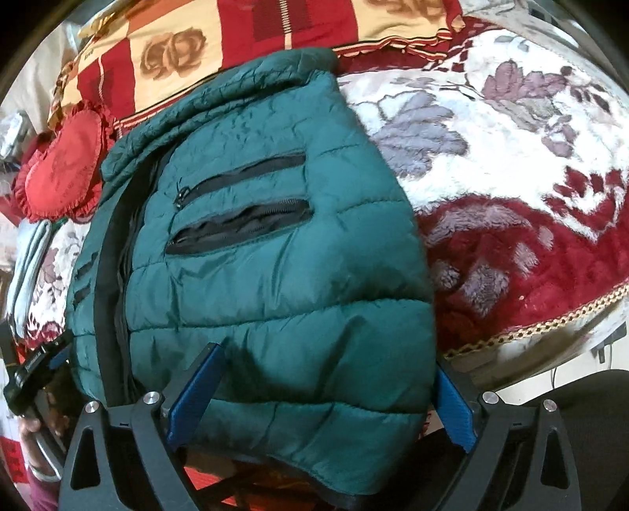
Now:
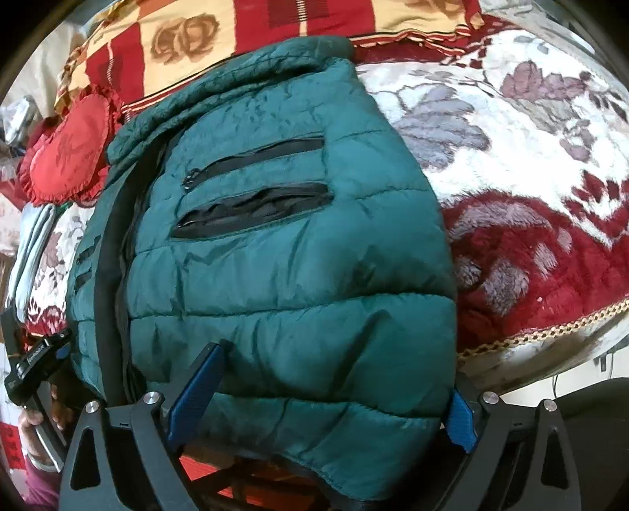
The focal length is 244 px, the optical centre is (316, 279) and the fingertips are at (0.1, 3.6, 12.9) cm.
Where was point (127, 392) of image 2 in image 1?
[129, 401]
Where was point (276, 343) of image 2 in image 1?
[264, 350]
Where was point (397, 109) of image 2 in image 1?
[377, 119]
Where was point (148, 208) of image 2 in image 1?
[142, 226]
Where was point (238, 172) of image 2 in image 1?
[226, 190]
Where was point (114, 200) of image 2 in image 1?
[110, 217]
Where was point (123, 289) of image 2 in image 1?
[122, 304]
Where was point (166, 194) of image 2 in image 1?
[160, 212]
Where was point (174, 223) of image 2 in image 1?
[168, 240]
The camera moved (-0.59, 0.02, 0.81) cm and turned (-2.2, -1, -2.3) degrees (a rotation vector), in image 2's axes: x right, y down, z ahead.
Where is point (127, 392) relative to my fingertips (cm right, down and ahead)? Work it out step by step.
Same point in image 1: (129, 401)
Lens distortion: too large to triangulate
Depth by eye ≈ 13.7 cm
Right of the camera ≈ -15.3 cm
Down from the camera ≈ 9.2 cm
From the fingertips = (right, down, depth) - fingertips = (-15.3, 9.2, 13.7) - (0.1, 3.6, 12.9) = (-15.4, 5.6, 0.8) cm
Would the fingertips close on that exact spot? no
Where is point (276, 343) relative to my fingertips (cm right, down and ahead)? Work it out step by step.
Same point in image 1: (264, 350)
Lens distortion: small
Corrected for the turn = (264, 350) rotated by (2.2, 1, 2.3) degrees = (266, 338)
Disparity in x = 266 - 276 = -10 px
Pixels from centre = 266 - 316 = -50 px
Depth = (focal length * move right - pixels from centre * move ahead) / disparity = (244 * (-0.59) - (-50) * 0.81) / (-10) = (-143.96 - (-40.5)) / (-10) = -103.46 / (-10) = 10.3 cm
Right of the camera = (x - centre x) * depth / focal length = (276 - 316) * 10.3 / 244 = -1.7 cm
Down from the camera = (y - centre y) * depth / focal length = (343 - 279) * 10.3 / 244 = 2.7 cm
From the fingertips = (right, down, depth) - fingertips = (-1.7, 2.7, 10.3) - (0.1, 3.6, 12.9) = (-1.8, -0.9, -2.6) cm
Would the fingertips close on that exact spot? maybe
